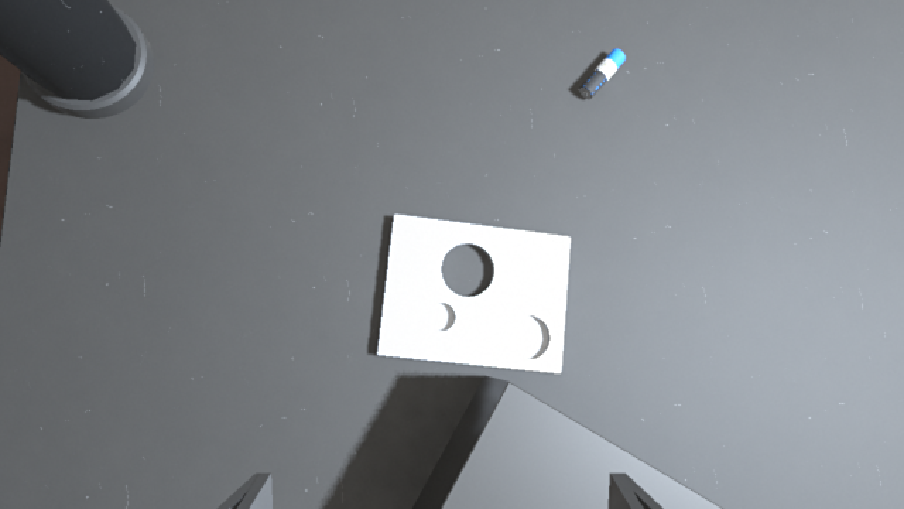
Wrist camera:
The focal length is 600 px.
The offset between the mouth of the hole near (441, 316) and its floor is 8 mm.
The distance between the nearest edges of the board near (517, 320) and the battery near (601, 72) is 126 mm.
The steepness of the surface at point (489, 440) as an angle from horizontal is 1°.
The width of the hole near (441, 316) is 23 mm.
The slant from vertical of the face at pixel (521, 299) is 90°.
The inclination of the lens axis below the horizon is 78°.
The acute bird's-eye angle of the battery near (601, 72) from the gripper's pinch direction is 50°.
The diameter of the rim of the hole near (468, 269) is 44 mm.
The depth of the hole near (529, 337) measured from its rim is 8 mm.
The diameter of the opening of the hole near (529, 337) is 36 mm.
